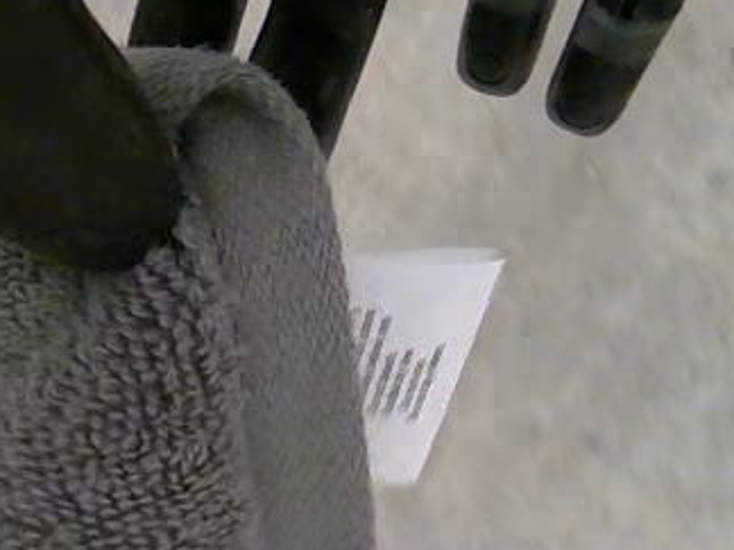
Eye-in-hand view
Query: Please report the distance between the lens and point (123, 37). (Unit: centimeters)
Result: 86.3 cm
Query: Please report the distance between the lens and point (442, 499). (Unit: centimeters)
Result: 65.8 cm
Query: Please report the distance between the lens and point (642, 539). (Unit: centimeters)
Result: 59.6 cm
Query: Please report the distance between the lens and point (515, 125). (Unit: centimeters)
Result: 67.2 cm
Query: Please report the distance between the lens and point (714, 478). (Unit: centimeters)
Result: 58.4 cm
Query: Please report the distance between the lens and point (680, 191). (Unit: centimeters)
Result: 61.7 cm
